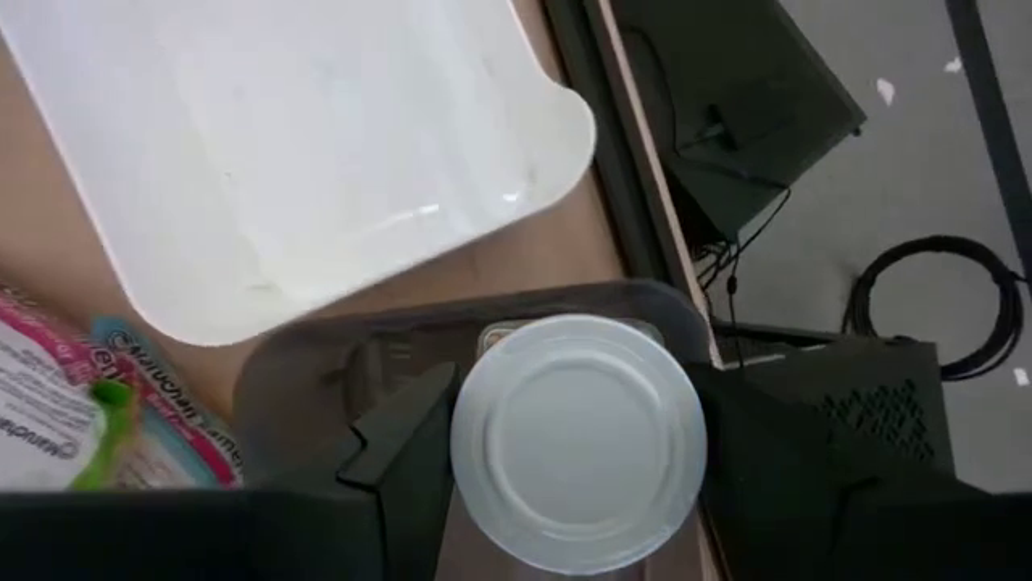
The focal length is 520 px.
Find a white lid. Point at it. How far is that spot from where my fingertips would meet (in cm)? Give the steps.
Where the fingertips would meet: at (569, 383), depth ≈ 10.9 cm
White lid: at (578, 428), depth ≈ 8.7 cm
Ahead = object depth − fingertip depth = 8.7 − 10.9 = -2.2 cm
Right of the fingertips ≈ -0.1 cm
Down from the fingertips ≈ 0.4 cm
Straight-line distance = √(ahead² + right² + down²) = √((-2.2)² + (-0.1)² + 0.4²) = 2.2 cm
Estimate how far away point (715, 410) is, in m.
0.088
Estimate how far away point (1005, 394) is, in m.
1.216
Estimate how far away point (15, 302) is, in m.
0.191
